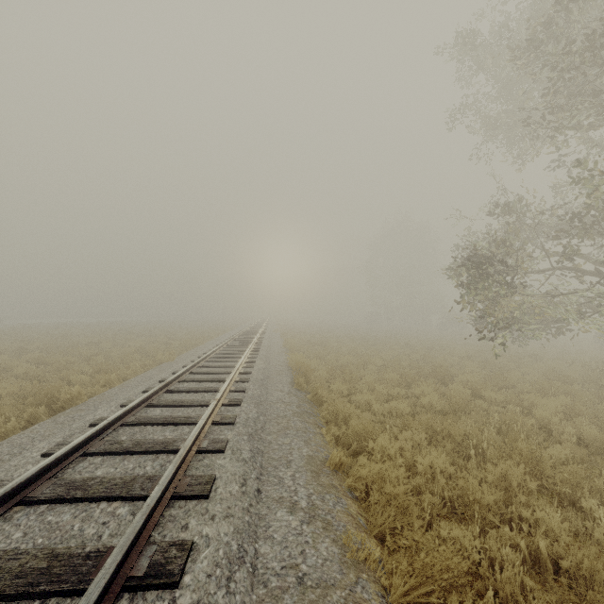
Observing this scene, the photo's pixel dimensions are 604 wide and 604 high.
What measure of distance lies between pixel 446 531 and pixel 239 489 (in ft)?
7.96

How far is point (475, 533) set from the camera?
3262 mm

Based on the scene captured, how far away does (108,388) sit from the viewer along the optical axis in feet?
28.2

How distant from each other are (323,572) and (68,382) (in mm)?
10639

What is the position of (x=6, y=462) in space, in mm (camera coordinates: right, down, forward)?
(-4240, 2306, 4328)

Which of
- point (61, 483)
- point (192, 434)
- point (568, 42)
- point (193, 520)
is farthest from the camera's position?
point (568, 42)

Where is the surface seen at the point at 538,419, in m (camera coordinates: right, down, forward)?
(5.58, 2.77, 7.12)

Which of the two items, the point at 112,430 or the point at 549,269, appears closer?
the point at 112,430

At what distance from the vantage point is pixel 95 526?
2920mm

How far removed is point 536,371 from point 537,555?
12913 mm

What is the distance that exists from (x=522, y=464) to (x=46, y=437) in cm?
753

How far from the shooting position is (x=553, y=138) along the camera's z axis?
9344mm

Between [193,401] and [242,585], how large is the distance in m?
4.65

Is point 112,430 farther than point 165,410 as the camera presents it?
No

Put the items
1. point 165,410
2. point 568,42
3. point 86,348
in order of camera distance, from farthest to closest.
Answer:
point 86,348 → point 568,42 → point 165,410

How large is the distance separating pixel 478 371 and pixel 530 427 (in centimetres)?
717

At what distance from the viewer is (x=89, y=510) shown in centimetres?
315

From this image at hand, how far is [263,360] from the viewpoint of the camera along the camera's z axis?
12734 mm

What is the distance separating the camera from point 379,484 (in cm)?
422

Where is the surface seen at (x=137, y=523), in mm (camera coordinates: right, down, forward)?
(-1443, 1939, 2646)

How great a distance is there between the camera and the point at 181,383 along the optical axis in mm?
8453

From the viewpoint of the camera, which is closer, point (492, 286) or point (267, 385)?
point (267, 385)
